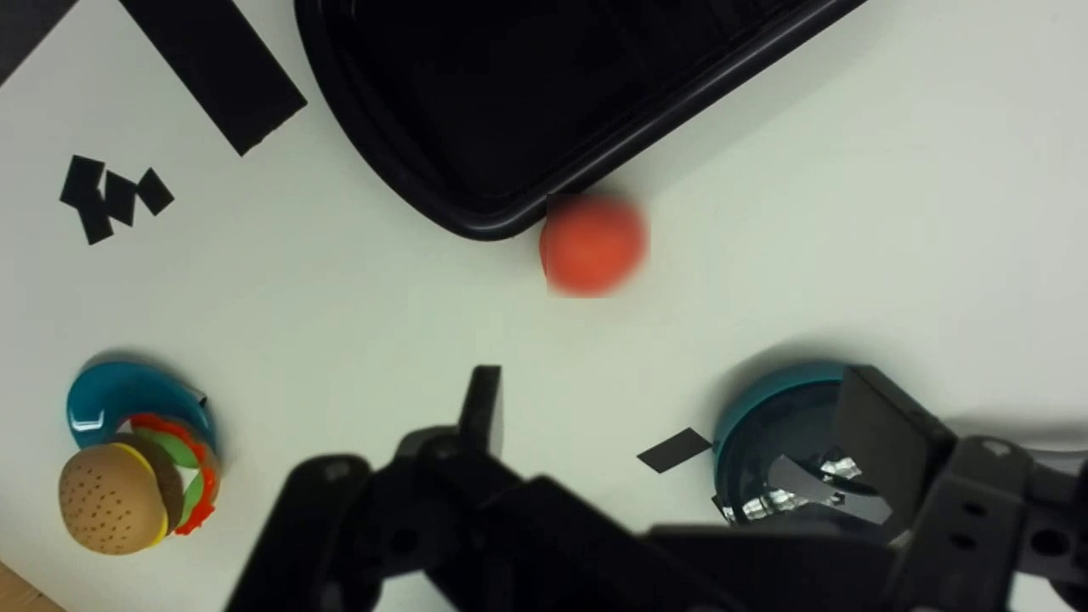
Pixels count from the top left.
the orange physical width: 0.052 metres.
3D distance between the orange at (x=593, y=247) and the toy burger at (x=115, y=501): 0.297 metres.
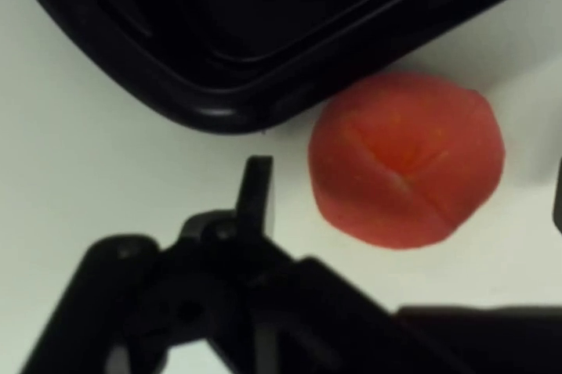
3D distance between the orange at (x=405, y=159) and the black tray at (x=237, y=106): 0.053 metres.
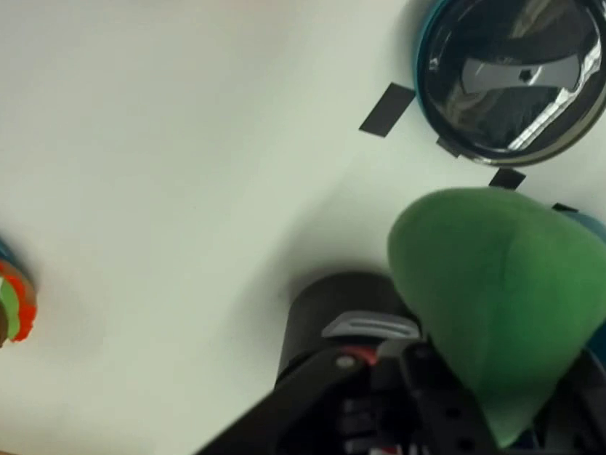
3D distance between the green pear at (x=505, y=275) and the black pot at (x=327, y=309): 0.237 metres.
